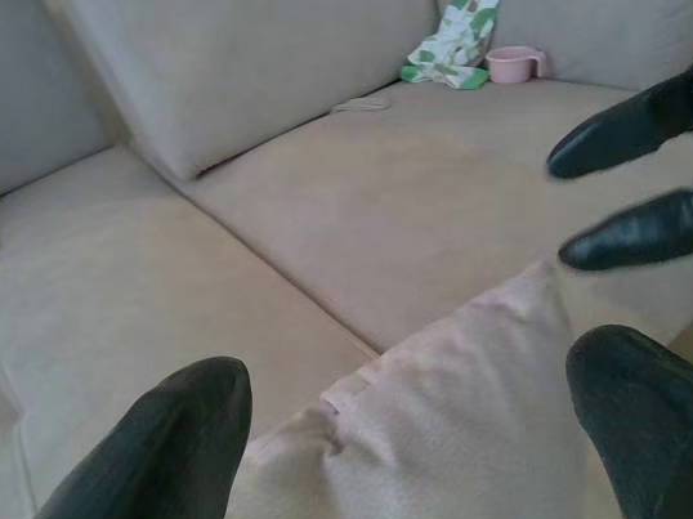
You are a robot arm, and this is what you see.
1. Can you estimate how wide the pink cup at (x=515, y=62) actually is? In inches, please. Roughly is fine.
4 inches.
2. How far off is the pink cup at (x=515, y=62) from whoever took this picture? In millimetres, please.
824 millimetres.
